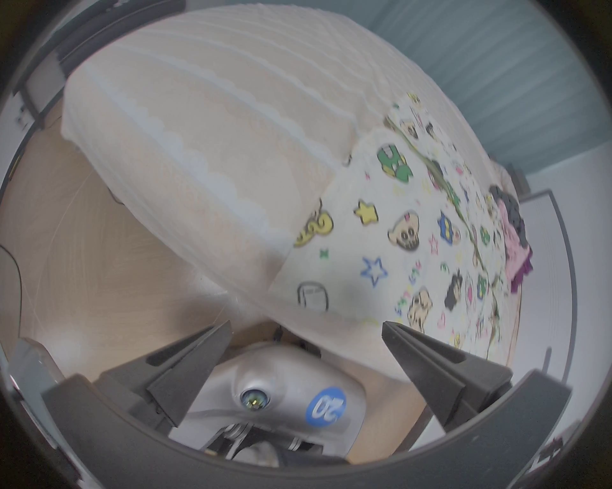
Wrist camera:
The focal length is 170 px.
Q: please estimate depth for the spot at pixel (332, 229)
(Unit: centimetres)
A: 11.7
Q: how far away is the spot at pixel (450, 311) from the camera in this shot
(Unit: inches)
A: 6.3
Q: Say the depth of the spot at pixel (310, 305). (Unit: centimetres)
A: 10.7
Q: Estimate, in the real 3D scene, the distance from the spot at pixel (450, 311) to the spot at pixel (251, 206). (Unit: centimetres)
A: 25.8
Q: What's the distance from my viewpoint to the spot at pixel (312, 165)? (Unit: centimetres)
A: 12.7
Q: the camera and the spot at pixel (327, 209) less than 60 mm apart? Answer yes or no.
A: no
